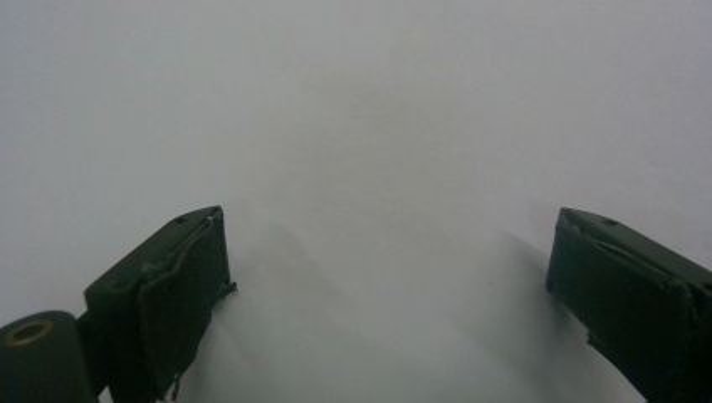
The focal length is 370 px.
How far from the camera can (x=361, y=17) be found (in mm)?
155

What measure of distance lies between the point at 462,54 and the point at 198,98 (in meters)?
0.10

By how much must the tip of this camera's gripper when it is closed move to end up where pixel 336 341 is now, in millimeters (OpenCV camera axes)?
(-14, 32, -12)

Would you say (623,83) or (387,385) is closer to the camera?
(387,385)

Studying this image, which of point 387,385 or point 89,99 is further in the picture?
point 89,99

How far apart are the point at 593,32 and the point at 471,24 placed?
1.98 inches

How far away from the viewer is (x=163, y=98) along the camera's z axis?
136 millimetres

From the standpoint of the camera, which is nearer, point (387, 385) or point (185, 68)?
point (387, 385)

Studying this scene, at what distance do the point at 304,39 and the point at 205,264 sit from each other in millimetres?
106

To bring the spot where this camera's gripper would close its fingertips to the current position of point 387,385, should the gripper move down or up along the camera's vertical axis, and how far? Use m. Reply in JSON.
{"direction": "down", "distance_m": 0.042}

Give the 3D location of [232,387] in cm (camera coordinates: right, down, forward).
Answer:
(-3.2, 4.8, 9.4)

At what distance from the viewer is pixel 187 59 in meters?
0.14

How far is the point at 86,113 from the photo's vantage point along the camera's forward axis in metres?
0.13

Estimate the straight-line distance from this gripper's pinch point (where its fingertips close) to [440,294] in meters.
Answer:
0.03

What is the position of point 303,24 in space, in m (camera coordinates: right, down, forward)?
(-0.022, -0.074, 0.152)

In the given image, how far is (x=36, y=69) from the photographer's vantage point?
0.14 meters

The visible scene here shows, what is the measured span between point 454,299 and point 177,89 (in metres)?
0.12

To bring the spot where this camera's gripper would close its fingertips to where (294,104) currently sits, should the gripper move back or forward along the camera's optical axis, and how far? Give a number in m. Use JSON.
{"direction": "forward", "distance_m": 0.023}

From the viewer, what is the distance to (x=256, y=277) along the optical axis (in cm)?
10.8

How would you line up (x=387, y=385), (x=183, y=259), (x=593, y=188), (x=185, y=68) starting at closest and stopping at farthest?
(x=183, y=259) < (x=387, y=385) < (x=593, y=188) < (x=185, y=68)

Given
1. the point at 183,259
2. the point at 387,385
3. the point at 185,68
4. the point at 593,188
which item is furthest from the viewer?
the point at 185,68

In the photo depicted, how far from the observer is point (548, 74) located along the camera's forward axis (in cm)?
14.2

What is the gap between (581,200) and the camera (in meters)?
0.12

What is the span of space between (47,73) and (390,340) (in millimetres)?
161

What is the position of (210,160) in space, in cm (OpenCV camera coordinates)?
(-4.9, -1.4, 12.5)

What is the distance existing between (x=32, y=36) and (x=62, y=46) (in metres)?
0.01

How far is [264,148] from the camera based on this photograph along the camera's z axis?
127 millimetres
